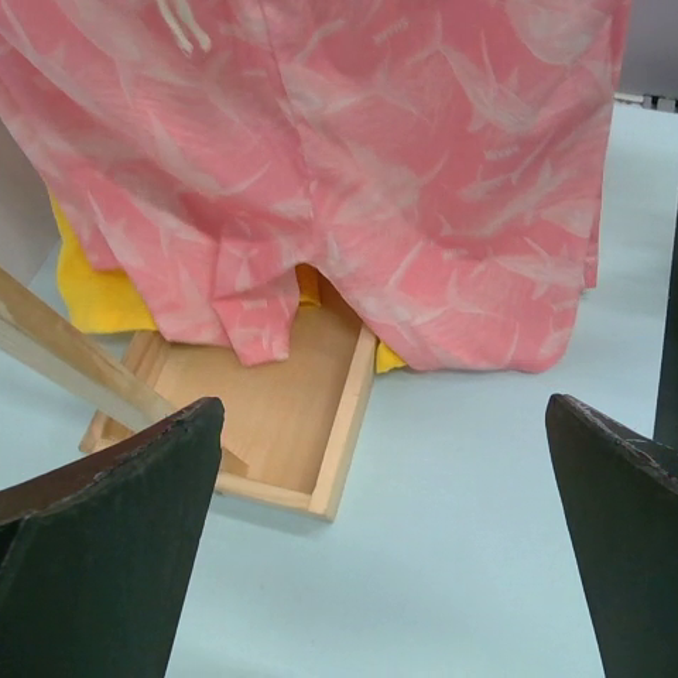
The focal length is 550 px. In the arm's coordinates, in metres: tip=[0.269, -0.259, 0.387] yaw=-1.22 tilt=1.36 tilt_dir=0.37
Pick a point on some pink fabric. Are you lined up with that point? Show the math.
Pink fabric: at (408, 147)
Where the gripper would land if lowered vertically: (426, 558)
Gap right in the image ≈ 0.003 m
Gap up in the image ≈ 0.259 m
Image right, in the arm's axes = (cos(yaw), sin(yaw)) = (cos(-1.22), sin(-1.22)) = (0.344, -0.939)
Image up, in the arm's axes = (-sin(yaw), cos(yaw)) = (0.939, 0.344)
Move = gap right × image right + gap up × image up = 0.003 × (0.344, -0.939) + 0.259 × (0.939, 0.344) = (0.244, 0.086) m
New position = tip + move = (0.269, -0.259) + (0.244, 0.086) = (0.513, -0.173) m
Distance to move = √(0.244² + 0.086²) = 0.259 m
Lined up (within 0.02 m)? 0.259 ≥ 0.02, so no
